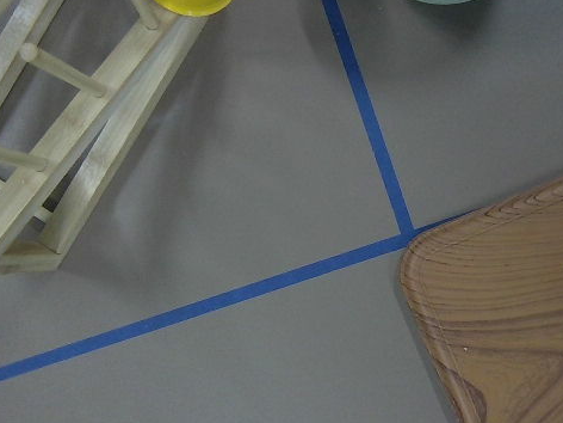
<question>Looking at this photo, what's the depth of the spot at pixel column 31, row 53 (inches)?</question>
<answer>10.6 inches</answer>
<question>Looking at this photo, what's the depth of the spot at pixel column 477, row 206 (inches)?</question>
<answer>15.3 inches</answer>
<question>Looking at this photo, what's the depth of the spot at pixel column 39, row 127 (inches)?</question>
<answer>16.8 inches</answer>
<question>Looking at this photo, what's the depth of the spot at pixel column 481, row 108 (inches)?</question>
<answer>15.4 inches</answer>
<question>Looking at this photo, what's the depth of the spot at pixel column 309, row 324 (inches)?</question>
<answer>15.7 inches</answer>
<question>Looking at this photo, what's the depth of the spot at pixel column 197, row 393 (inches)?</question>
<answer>15.9 inches</answer>
